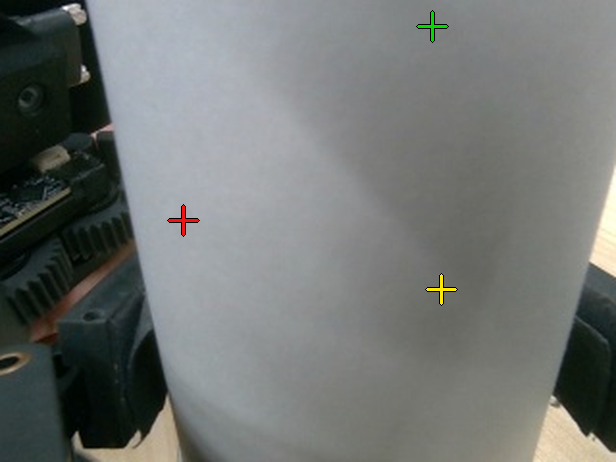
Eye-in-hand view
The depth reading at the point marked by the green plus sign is 3.5 cm.
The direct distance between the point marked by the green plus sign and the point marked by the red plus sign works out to 3.2 cm.
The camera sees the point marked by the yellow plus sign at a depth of 4.6 cm.
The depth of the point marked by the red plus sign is 4.8 cm.
